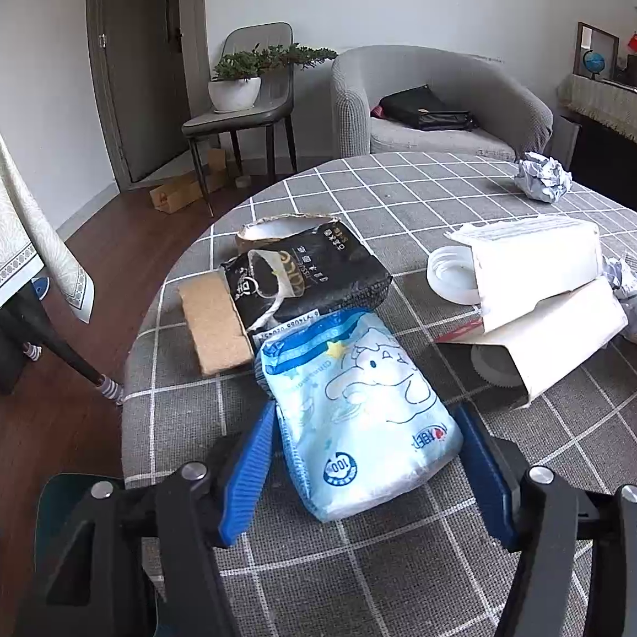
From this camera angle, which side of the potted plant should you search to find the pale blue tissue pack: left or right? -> right
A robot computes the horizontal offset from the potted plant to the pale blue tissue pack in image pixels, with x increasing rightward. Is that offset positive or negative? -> positive
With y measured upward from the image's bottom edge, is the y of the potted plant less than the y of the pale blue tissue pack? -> no
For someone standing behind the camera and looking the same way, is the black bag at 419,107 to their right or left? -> right
